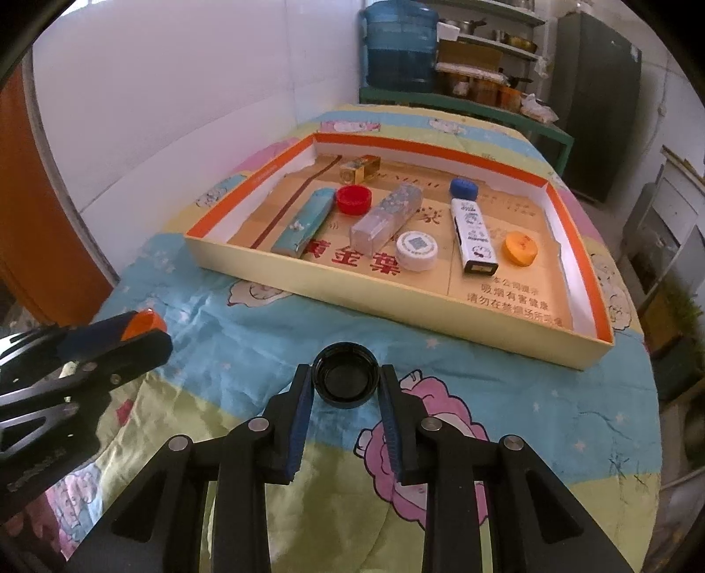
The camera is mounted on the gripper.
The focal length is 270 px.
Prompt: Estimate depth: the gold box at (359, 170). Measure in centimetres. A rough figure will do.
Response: The camera is 24 cm from the gold box at (359, 170).

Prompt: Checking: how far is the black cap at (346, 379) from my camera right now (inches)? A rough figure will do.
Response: Roughly 5 in.

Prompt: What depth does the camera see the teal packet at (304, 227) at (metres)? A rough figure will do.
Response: I'd say 0.19 m.

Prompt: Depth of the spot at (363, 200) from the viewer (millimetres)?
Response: 223 mm, roughly.

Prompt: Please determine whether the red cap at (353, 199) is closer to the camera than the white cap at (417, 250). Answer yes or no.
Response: No.

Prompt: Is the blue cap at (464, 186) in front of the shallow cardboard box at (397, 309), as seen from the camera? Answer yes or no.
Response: No.

